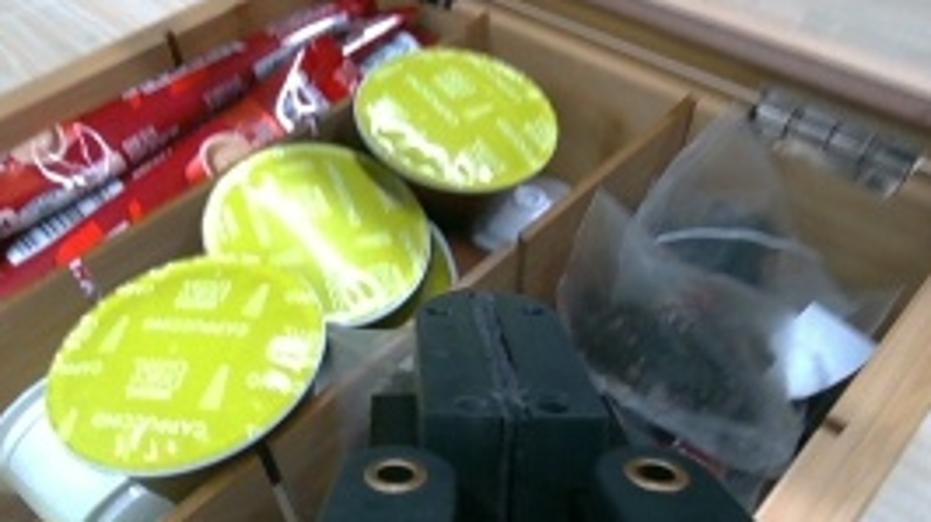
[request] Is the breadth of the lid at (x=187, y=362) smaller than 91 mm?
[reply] Yes.
